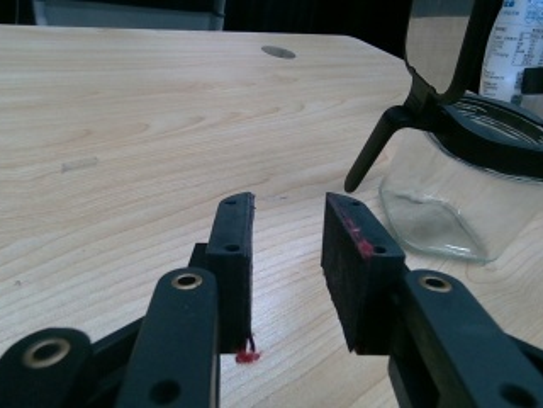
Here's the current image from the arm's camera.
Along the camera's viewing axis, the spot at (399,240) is 237 millimeters out.
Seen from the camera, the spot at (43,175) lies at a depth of 206 millimeters.
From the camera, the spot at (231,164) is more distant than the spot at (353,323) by 182 millimeters.
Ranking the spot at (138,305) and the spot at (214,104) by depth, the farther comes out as the spot at (214,104).
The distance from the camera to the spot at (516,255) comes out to 256 millimeters.
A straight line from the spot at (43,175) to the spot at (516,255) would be 307 millimeters long.
